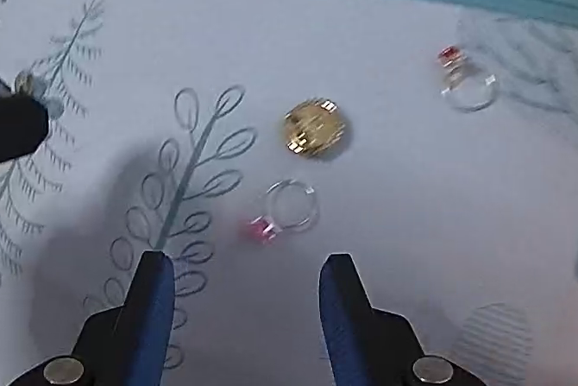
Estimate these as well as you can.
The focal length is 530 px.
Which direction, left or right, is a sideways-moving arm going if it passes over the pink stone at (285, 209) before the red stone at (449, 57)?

Right.

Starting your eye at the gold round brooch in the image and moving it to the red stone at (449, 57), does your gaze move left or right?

Right.

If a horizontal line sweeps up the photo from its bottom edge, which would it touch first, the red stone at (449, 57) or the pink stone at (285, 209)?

The pink stone.

